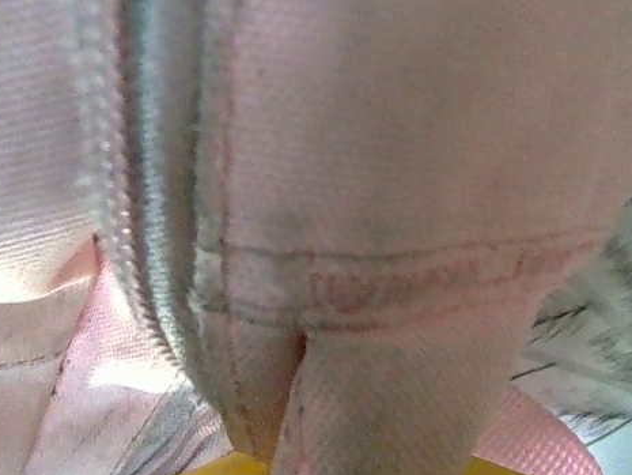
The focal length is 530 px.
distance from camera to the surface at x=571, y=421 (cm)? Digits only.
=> 10.6
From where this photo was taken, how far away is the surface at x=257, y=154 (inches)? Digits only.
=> 2.2
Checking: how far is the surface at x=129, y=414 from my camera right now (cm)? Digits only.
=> 12.5
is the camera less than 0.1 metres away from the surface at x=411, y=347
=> yes
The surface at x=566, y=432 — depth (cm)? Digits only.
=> 9.7
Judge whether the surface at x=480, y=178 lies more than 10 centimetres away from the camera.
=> no
